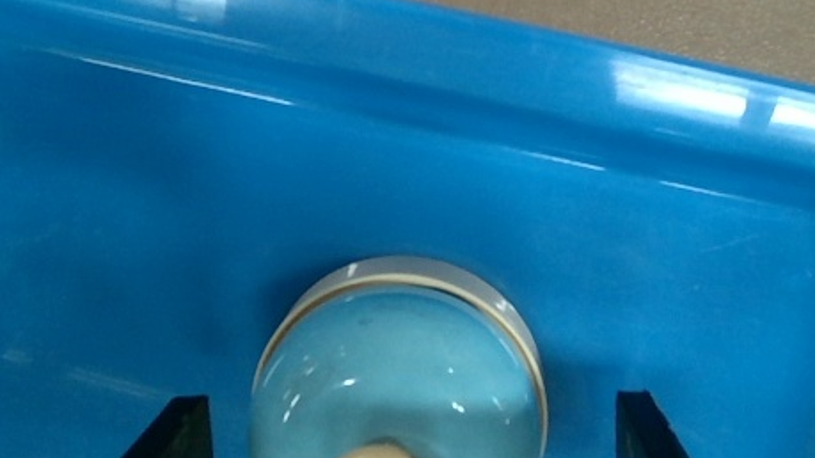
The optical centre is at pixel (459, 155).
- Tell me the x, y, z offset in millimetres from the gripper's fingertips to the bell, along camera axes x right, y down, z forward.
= (0, -13, -41)
